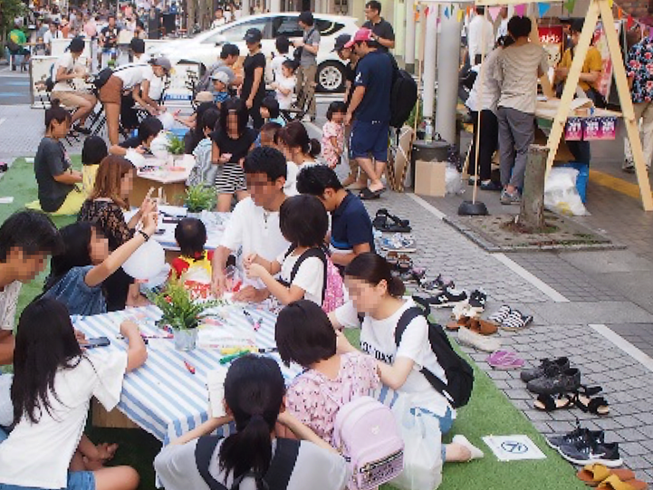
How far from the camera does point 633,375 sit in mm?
6388

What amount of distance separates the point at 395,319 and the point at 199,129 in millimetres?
5888

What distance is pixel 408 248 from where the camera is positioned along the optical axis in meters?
8.86

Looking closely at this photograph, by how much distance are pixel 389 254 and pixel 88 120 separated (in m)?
8.87

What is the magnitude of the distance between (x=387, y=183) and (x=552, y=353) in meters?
5.54

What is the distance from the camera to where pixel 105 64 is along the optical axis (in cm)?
2171

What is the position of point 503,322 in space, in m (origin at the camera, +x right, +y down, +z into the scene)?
(1.29, 0.57, 7.11)

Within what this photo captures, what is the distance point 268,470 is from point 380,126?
7.73 meters

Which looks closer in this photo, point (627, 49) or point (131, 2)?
point (627, 49)

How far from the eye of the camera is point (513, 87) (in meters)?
10.8

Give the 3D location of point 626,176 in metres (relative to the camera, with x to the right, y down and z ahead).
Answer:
(3.91, -0.91, 12.79)

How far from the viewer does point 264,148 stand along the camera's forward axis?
5940 mm

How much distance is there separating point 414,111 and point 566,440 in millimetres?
7502

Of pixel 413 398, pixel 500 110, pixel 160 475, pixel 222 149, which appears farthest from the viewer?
pixel 500 110

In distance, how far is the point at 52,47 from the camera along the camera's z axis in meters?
20.8

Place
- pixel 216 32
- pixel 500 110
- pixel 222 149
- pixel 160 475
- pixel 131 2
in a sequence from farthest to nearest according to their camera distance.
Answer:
1. pixel 131 2
2. pixel 216 32
3. pixel 500 110
4. pixel 222 149
5. pixel 160 475

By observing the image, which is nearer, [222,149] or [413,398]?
[413,398]

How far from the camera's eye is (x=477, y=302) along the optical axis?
7.49 meters

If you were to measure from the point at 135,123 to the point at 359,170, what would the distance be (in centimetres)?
307

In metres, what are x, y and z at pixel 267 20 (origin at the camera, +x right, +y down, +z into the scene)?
(-1.36, -5.21, 21.70)

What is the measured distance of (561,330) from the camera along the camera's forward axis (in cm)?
716

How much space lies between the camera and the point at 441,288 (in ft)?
25.7

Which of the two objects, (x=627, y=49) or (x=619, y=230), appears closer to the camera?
(x=619, y=230)
